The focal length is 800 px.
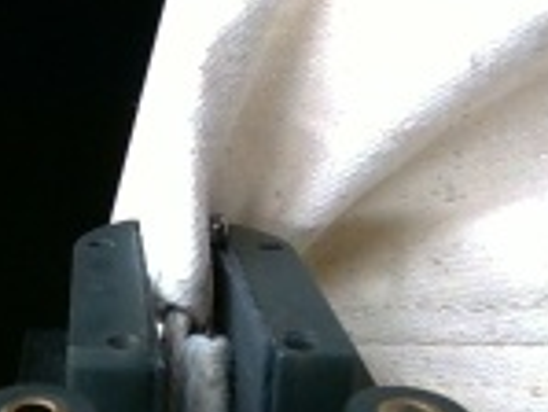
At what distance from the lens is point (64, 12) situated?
1403 mm

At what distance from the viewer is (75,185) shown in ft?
4.600

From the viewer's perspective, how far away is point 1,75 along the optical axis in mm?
1294

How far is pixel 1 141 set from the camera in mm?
1289

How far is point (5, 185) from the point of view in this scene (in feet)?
4.245

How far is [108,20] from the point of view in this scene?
4.848 ft

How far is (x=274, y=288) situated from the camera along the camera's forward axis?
0.091 metres

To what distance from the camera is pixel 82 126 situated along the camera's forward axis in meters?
1.418

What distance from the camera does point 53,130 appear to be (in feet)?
4.497
